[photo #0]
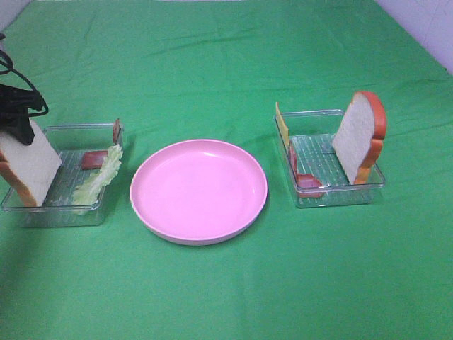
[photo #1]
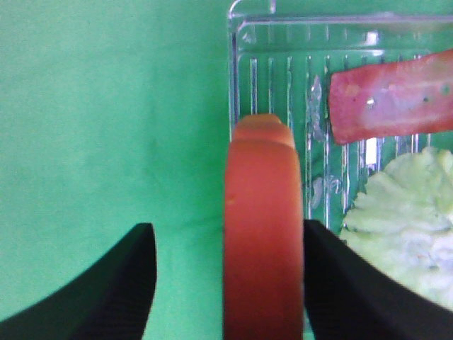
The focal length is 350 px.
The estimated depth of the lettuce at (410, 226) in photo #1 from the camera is 20 centimeters.
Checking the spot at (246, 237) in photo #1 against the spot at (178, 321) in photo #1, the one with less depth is the spot at (246, 237) in photo #1.
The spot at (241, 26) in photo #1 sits 20 centimeters from the camera.
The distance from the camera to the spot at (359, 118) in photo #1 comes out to 21 centimeters.
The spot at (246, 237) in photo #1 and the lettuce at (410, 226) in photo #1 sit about 16 centimeters from each other.
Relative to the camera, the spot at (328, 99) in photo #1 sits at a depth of 21 centimeters.
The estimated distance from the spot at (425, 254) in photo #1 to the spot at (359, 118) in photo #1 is 8 centimeters.
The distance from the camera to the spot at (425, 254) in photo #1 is 20 centimeters.
